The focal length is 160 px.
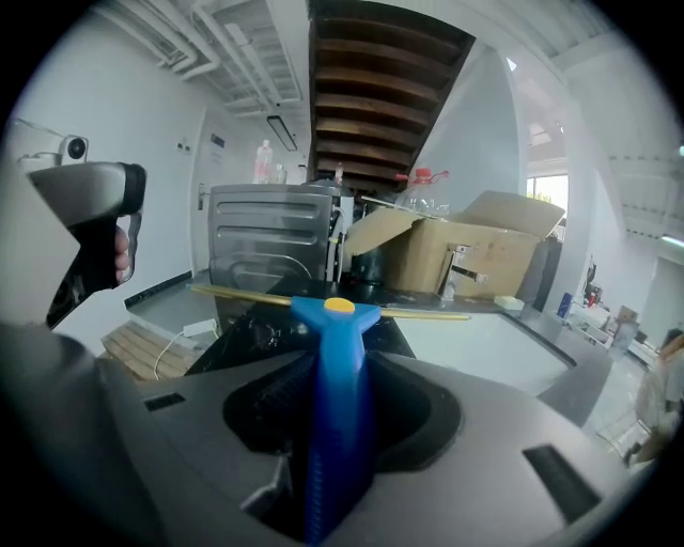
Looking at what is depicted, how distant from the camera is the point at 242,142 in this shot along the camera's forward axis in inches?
76.32

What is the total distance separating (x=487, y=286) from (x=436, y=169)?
4.978 feet

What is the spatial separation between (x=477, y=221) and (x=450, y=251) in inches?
23.84

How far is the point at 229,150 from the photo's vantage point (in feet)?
5.696

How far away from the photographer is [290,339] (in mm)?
218

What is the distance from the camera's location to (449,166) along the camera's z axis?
3.864 feet

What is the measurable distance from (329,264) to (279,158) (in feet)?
12.330

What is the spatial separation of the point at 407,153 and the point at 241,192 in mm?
2081

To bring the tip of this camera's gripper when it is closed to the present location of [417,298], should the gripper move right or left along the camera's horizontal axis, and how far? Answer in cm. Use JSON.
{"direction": "right", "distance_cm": 22.4}

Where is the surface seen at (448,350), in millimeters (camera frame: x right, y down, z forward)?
(188, 139, 240)

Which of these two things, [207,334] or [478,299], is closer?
[478,299]

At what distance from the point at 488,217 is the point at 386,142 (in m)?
1.558

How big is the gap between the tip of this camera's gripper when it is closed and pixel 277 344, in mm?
135

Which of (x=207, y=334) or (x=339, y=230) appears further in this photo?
(x=207, y=334)

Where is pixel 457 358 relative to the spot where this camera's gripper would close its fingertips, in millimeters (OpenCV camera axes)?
(204, 93, 115)

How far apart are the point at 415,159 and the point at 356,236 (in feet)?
5.944

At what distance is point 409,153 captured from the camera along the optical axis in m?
1.696

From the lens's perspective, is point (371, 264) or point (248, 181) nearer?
point (371, 264)

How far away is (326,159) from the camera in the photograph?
1.924m

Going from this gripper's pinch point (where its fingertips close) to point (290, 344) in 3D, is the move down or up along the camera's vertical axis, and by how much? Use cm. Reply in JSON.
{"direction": "down", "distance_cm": 4.6}

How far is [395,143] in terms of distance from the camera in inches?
61.44

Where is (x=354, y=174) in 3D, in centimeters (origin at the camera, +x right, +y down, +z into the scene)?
(17.7, -144.0, 215.9)

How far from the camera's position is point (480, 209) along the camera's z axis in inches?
30.24

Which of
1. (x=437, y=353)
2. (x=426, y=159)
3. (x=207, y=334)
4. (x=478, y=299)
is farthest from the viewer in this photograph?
(x=426, y=159)

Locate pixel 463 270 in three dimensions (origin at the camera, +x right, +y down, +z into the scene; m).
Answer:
(0.315, -0.005, 0.364)

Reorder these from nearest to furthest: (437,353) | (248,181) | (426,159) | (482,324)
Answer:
(437,353) < (482,324) < (426,159) < (248,181)

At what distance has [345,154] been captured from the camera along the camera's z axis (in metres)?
1.782
